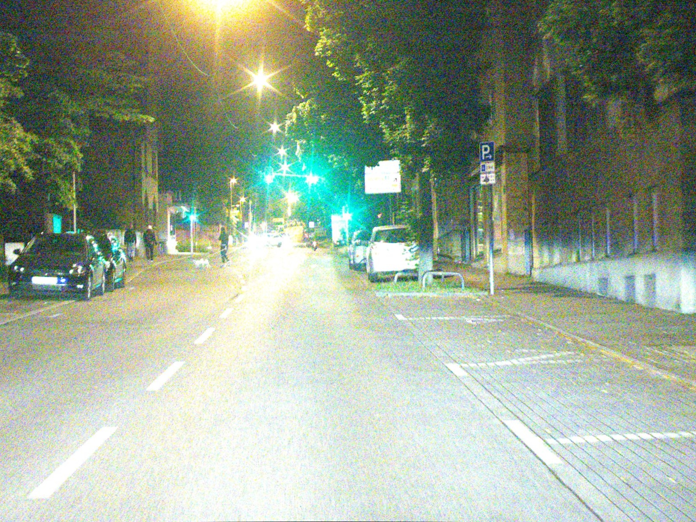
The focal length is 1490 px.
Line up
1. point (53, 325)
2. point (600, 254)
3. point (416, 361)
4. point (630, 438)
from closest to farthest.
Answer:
point (630, 438) → point (416, 361) → point (53, 325) → point (600, 254)

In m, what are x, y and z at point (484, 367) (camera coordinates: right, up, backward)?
(1.47, -1.14, -16.10)

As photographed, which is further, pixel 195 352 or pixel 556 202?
pixel 556 202

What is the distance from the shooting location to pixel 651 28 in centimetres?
1675

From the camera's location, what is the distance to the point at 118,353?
18.0m

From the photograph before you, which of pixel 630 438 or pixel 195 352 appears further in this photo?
pixel 195 352

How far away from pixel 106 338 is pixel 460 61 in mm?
16040

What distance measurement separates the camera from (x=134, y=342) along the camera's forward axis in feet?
63.6

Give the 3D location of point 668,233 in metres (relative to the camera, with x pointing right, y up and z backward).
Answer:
(5.40, 0.46, -25.23)

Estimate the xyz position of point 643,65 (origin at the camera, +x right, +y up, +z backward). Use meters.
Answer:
(3.42, 2.25, -17.30)

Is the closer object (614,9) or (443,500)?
(443,500)

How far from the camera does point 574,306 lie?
83.0 feet

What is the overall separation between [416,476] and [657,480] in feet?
4.77

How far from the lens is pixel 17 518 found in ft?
25.5

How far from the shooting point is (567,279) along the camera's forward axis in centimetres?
3439

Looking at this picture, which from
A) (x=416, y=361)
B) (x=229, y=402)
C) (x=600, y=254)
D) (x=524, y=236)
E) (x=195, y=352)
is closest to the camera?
(x=229, y=402)

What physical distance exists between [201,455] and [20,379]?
5407 millimetres

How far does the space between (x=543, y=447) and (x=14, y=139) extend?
891 inches

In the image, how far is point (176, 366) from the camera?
16.1m

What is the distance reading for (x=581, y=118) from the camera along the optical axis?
106ft

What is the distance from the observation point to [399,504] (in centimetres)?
831

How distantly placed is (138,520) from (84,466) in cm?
168

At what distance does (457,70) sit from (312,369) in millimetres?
19636
